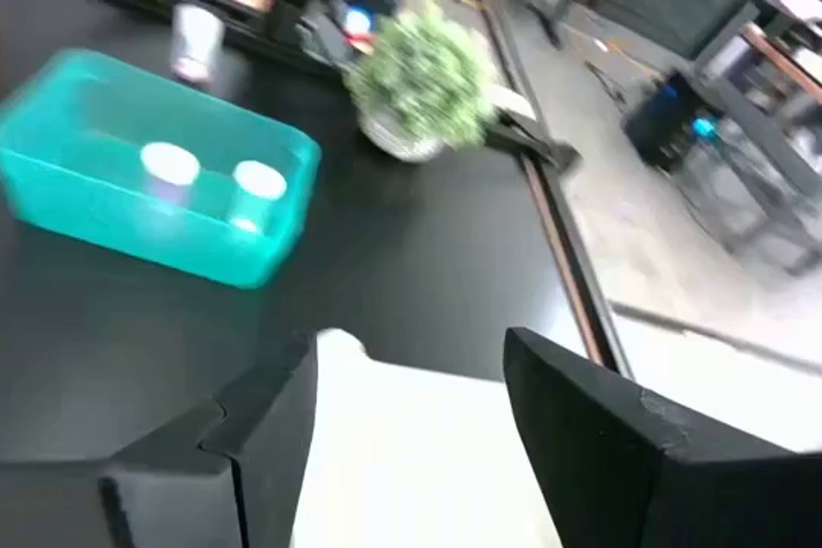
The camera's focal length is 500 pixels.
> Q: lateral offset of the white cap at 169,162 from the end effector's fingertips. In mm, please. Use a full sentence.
Lining my fingers up with the white cap at 169,162 takes a sideways move of 146 mm left.
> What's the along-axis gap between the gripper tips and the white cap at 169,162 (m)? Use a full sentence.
The approach depth from the fingertips to the white cap at 169,162 is about 0.232 m.
